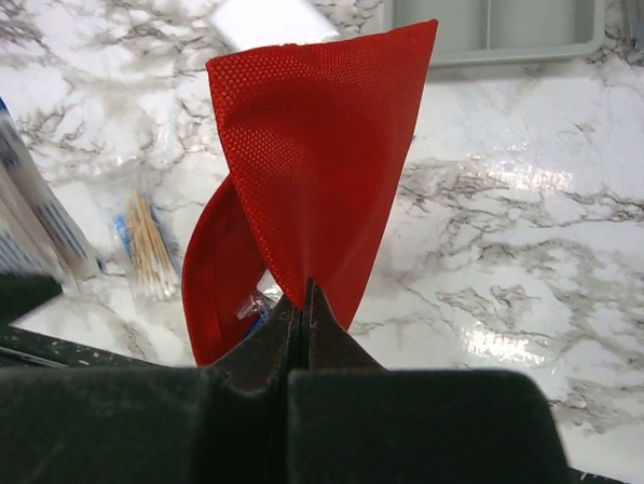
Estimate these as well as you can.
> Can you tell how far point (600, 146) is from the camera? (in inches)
12.1 inches.
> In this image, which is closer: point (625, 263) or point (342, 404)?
Point (342, 404).
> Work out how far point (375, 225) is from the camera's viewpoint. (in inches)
6.6 inches.
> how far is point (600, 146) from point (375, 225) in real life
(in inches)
9.4 inches.
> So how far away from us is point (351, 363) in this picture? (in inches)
3.2 inches.
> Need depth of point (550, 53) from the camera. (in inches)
11.1 inches.
